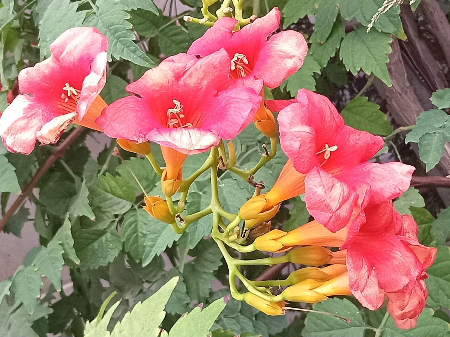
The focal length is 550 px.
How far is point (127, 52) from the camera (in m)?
0.33
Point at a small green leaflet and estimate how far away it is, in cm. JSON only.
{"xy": [367, 52], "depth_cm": 38.0}
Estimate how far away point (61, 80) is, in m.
0.28
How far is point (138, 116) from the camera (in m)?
0.26
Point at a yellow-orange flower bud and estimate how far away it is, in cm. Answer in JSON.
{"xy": [310, 255], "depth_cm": 28.9}
